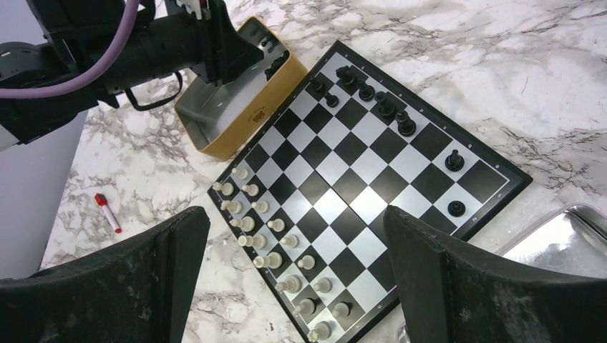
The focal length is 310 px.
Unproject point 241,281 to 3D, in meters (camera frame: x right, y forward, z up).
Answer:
(-0.086, 0.419, -0.146)

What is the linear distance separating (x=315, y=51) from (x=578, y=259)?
0.378 m

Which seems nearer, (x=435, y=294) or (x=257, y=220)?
(x=435, y=294)

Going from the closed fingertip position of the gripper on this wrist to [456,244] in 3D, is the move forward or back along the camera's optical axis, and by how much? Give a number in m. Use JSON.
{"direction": "back", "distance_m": 0.056}

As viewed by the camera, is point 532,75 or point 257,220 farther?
point 257,220

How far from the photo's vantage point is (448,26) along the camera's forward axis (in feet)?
1.194

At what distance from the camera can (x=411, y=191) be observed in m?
0.327

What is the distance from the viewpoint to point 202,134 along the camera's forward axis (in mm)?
495

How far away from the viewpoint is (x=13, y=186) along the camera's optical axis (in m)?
0.649

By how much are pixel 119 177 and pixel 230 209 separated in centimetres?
31.8

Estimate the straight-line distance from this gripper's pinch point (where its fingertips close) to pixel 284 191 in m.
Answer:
0.250

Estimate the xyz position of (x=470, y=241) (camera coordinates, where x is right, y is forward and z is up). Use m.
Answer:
(0.164, 0.306, -0.068)

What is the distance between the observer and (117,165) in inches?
23.91

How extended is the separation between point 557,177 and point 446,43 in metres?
0.187

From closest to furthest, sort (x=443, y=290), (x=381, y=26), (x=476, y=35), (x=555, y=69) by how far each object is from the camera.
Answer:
(x=443, y=290) → (x=555, y=69) → (x=476, y=35) → (x=381, y=26)

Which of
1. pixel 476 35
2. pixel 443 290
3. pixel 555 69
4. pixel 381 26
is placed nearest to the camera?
pixel 443 290

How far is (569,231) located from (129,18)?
0.418m

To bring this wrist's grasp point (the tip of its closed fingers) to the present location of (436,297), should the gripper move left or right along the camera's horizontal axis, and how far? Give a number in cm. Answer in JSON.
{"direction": "right", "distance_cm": 4.3}

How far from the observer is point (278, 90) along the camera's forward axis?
0.424 meters

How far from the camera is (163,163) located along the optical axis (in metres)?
0.544

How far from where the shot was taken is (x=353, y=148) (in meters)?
0.367

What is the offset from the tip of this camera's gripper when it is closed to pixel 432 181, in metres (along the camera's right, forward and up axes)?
(0.137, 0.171, 0.011)

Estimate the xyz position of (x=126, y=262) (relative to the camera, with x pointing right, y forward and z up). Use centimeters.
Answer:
(-4.8, 8.3, -2.4)

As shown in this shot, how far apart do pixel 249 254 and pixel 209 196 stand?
126 millimetres

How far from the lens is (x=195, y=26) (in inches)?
12.83

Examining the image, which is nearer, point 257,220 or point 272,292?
point 272,292

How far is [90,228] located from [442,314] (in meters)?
0.695
